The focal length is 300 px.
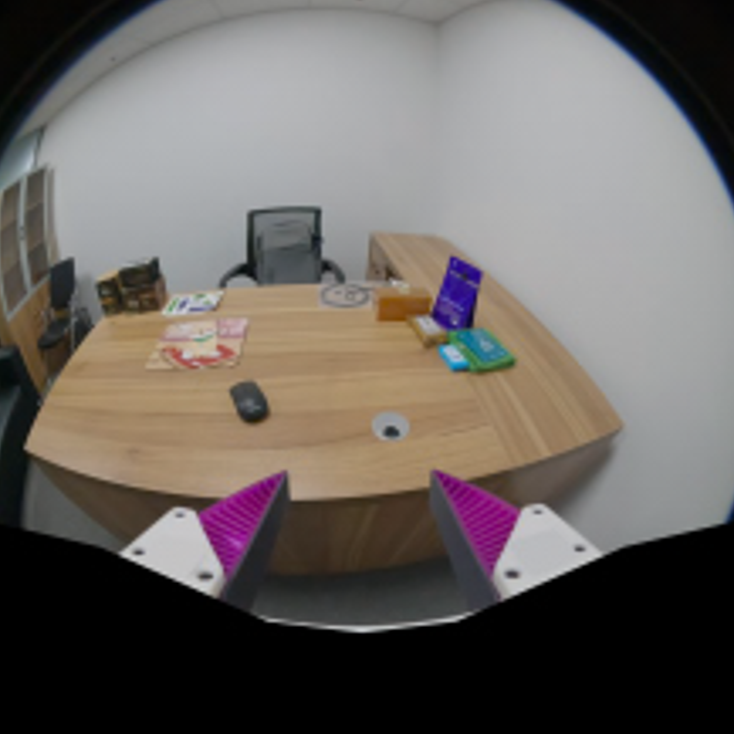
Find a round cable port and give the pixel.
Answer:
(390, 427)

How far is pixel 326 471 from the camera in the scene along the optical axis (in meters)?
0.45

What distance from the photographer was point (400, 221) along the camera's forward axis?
1927 mm

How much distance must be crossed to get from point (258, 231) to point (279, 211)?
16.1 centimetres

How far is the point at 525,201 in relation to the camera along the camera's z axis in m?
0.94

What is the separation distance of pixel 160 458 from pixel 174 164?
6.632ft

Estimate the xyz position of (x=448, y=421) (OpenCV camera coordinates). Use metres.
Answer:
(0.158, 0.105, 0.555)

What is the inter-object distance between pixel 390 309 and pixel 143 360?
681 millimetres

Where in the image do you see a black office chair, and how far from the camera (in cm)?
[289, 248], 140.6 cm

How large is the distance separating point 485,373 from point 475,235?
1.04 metres

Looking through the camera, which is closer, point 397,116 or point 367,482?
point 367,482

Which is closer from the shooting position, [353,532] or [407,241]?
[353,532]

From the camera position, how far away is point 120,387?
0.51 meters

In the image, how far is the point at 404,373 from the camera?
65.5 cm

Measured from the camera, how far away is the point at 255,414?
1.635 feet

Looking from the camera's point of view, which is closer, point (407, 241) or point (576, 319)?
point (576, 319)

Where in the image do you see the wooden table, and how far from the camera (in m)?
(187, 438), 0.454 m

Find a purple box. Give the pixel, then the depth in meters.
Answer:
(458, 292), 0.763 meters

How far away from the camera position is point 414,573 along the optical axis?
3.073ft

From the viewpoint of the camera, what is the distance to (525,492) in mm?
613

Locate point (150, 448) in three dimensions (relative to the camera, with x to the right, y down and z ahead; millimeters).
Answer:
(-395, 150, 418)

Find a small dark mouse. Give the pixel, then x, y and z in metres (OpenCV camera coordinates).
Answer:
(251, 404), at (-0.207, 0.067, 0.503)
